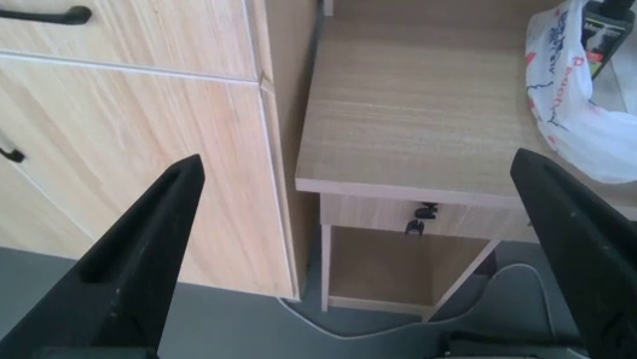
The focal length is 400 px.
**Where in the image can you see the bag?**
611,127

